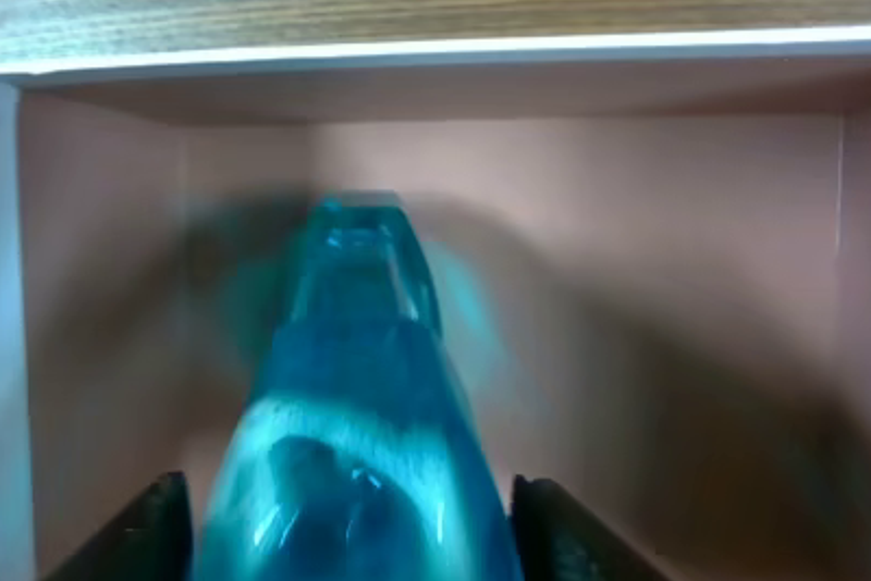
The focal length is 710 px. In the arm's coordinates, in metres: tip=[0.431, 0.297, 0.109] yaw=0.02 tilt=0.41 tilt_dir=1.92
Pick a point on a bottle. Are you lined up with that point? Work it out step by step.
Bottle: at (356, 547)
Where the gripper would land: (368, 507)
Gap right in the image ≈ 0.003 m
Gap up in the image ≈ 0.009 m, after correcting for the viewing angle (in raw pixels, the point is below the landing spot)
Image right, in the arm's axes = (cos(yaw), sin(yaw)) = (cos(0.02), sin(0.02)) = (1.000, 0.020)
Image up, in the arm's axes = (-sin(yaw), cos(yaw)) = (-0.020, 1.000)
Move = gap right · image right + gap up · image up = 0.003 · (1.000, 0.020) + 0.009 · (-0.020, 1.000) = (0.003, 0.009) m
New position = tip + move = (0.431, 0.297) + (0.003, 0.009) = (0.434, 0.306) m
Length of the move = √(0.003² + 0.009²) = 0.009 m
Lined up (within 0.02 m)? 0.009 < 0.02, so yes
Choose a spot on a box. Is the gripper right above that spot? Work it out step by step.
Box: at (741, 216)
Where the gripper would land: (368, 507)
Gap right in the image ≈ 0.087 m
Gap up in the image ≈ 0.039 m
Image right, in the arm's axes = (cos(yaw), sin(yaw)) = (cos(0.02), sin(0.02)) = (1.000, 0.020)
Image up, in the arm's axes = (-sin(yaw), cos(yaw)) = (-0.020, 1.000)
Move = gap right · image right + gap up · image up = 0.087 · (1.000, 0.020) + 0.039 · (-0.020, 1.000) = (0.086, 0.041) m
New position = tip + move = (0.431, 0.297) + (0.086, 0.041) = (0.517, 0.338) m
Length of the move = √(0.086² + 0.041²) = 0.095 m
Lined up (within 0.02 m)? 0.095 ≥ 0.02, so no
